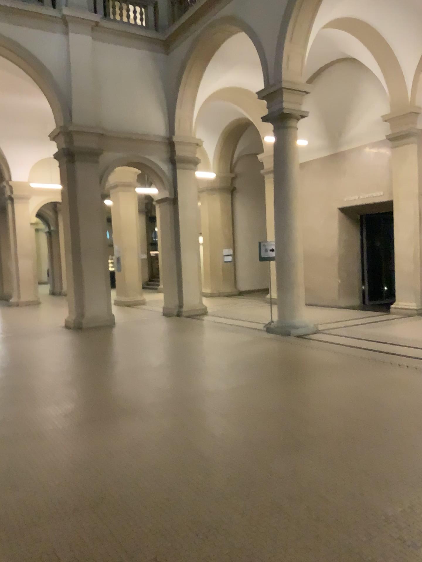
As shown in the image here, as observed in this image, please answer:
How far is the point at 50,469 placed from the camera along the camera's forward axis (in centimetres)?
352

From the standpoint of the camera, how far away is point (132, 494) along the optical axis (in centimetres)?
312

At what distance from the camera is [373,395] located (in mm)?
4852

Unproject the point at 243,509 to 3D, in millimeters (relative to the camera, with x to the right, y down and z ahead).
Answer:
(208, 1440, 2887)

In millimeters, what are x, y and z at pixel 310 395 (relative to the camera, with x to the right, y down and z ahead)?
(1049, 1265, 4941)

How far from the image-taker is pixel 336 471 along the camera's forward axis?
3.32 m

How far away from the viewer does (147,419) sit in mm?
4492

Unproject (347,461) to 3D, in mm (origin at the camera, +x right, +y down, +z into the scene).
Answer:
(1014, 1377, 3477)

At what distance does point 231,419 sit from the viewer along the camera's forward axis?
173 inches

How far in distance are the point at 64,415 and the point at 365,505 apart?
119 inches

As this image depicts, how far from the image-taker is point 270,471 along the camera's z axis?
3352 millimetres

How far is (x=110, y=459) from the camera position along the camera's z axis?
3.67 m

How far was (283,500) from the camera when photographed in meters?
2.97

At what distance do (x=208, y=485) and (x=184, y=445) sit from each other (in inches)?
27.3
